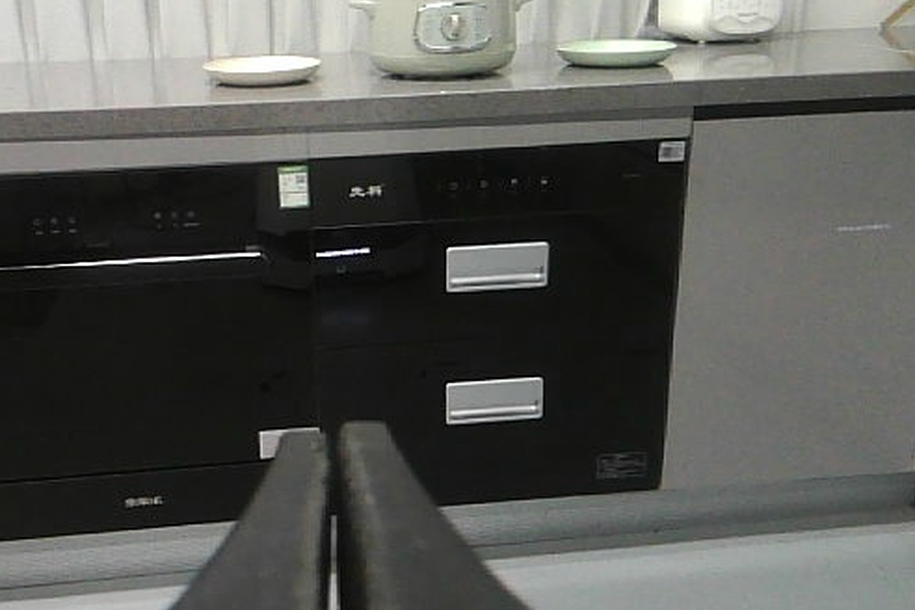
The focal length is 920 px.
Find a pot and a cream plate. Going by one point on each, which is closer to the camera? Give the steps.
Pot: at (428, 34), depth ~ 143.5 cm
Cream plate: at (274, 67), depth ~ 158.8 cm
Comparison: 143.5 < 158.8
Closer: pot
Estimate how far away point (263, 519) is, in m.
0.093
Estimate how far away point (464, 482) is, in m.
1.599
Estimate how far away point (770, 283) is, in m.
1.516
